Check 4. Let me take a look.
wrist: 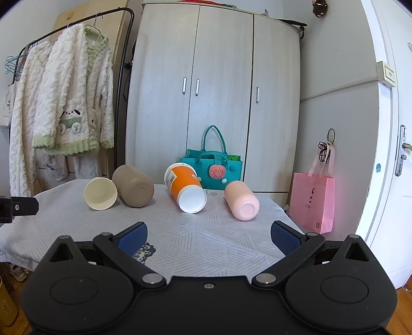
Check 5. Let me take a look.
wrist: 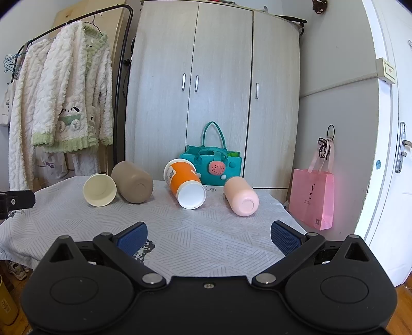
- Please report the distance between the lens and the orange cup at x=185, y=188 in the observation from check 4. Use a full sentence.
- From where the picture was taken, the orange cup at x=185, y=188 in the observation from check 4 is about 379 millimeters away.
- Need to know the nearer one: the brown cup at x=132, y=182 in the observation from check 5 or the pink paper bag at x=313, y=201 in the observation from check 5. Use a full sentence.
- Of the brown cup at x=132, y=182 in the observation from check 5 and the pink paper bag at x=313, y=201 in the observation from check 5, the shallower in depth is the brown cup.
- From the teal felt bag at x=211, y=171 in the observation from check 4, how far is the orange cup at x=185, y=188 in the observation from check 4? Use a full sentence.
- Measured point to point, the teal felt bag at x=211, y=171 in the observation from check 4 and the orange cup at x=185, y=188 in the observation from check 4 are 506 millimeters apart.
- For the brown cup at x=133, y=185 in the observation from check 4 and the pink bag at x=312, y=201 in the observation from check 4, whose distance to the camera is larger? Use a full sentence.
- Of the pair the brown cup at x=133, y=185 in the observation from check 4 and the pink bag at x=312, y=201 in the observation from check 4, the one farther out is the pink bag.
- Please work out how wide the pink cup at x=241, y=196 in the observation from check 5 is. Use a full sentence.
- The physical width of the pink cup at x=241, y=196 in the observation from check 5 comes out to 58 millimeters.
